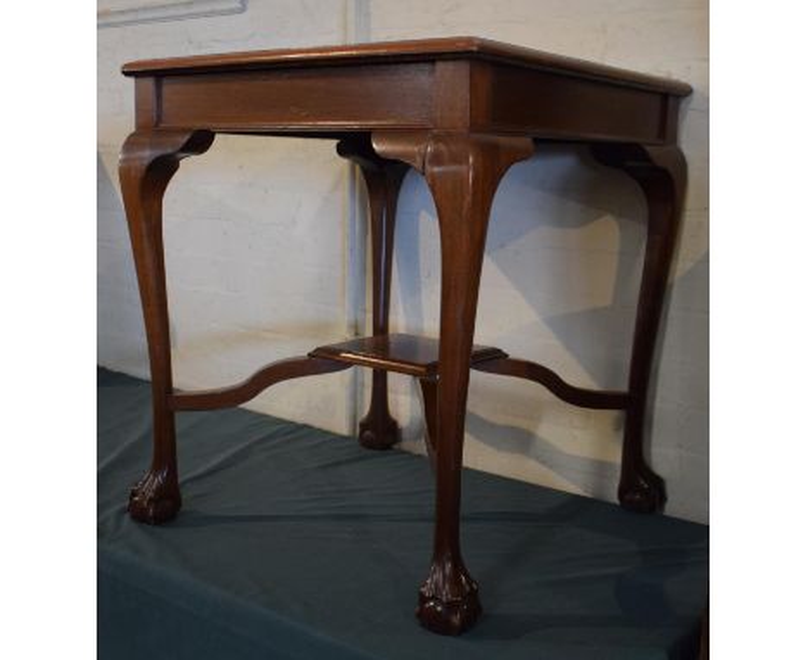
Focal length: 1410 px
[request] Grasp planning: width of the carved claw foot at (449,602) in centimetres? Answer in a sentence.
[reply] The width of the carved claw foot at (449,602) is 8 centimetres.
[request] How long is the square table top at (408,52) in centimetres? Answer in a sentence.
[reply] The span of the square table top at (408,52) along its longest direction is 74 centimetres.
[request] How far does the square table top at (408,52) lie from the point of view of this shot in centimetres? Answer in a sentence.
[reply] In camera coordinates, the square table top at (408,52) has a depth of 180 centimetres.
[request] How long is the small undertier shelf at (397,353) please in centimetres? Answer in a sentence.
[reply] From one end to the other, the small undertier shelf at (397,353) is roughly 31 centimetres.
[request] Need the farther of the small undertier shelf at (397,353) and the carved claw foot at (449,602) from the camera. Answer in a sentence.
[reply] Of the small undertier shelf at (397,353) and the carved claw foot at (449,602), the more distant from the viewpoint is the small undertier shelf.
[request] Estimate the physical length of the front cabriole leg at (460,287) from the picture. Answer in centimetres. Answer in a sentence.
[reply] Measured along its longest side, the front cabriole leg at (460,287) is about 64 centimetres.
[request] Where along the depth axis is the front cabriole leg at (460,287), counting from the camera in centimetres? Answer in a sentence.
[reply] The front cabriole leg at (460,287) lies at roughly 182 centimetres from the camera.
